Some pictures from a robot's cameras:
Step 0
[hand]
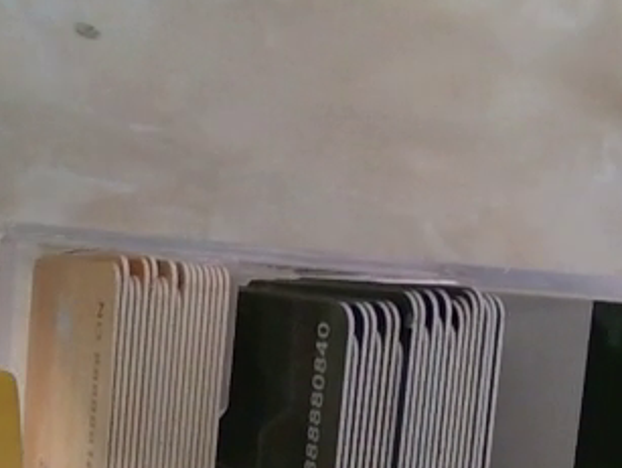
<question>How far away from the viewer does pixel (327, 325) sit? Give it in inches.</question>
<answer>3.8</answer>
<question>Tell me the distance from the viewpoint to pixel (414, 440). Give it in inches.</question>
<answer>3.8</answer>
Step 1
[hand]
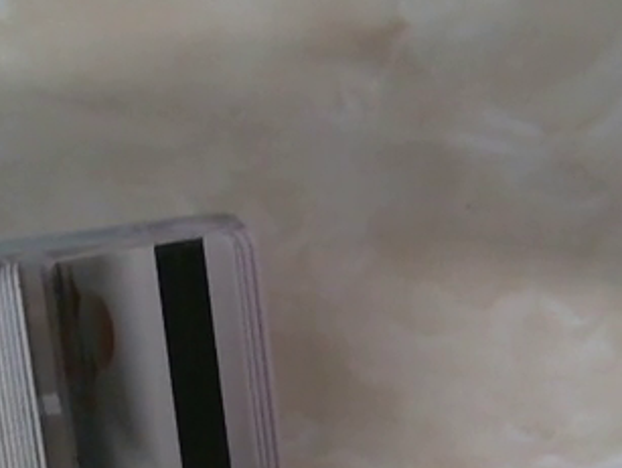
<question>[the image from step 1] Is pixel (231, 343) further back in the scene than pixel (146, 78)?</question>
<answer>no</answer>
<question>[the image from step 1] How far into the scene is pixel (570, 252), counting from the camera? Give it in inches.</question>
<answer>6.7</answer>
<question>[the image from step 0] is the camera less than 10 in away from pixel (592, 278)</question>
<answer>yes</answer>
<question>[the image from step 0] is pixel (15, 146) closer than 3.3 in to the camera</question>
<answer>no</answer>
